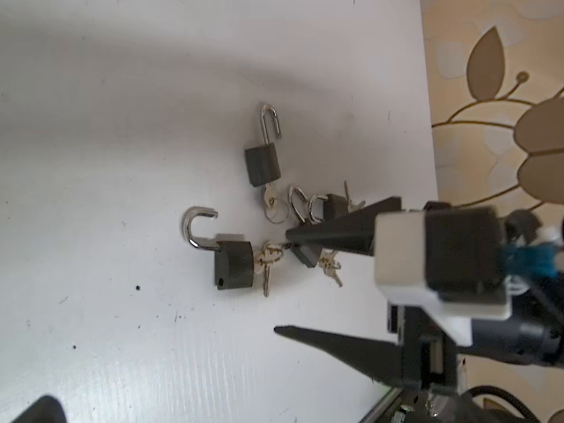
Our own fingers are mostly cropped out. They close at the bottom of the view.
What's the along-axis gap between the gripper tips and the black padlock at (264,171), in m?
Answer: 0.220 m.
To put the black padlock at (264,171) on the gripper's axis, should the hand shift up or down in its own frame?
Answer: Down.
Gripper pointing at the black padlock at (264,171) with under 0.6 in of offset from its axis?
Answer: No.
